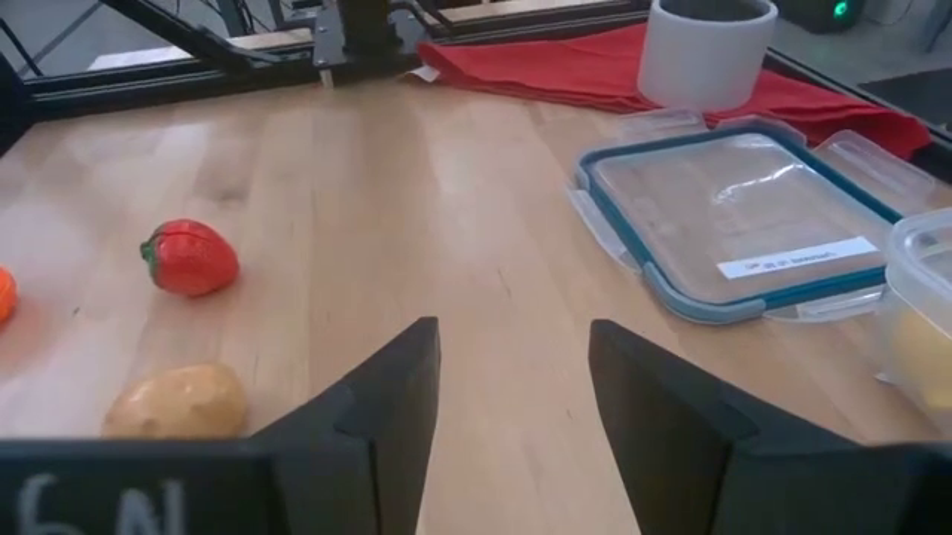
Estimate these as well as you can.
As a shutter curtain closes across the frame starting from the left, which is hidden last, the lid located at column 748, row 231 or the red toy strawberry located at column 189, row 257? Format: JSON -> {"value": "the lid"}
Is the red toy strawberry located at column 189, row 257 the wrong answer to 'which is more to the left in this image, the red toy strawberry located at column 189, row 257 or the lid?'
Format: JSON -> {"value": "no"}
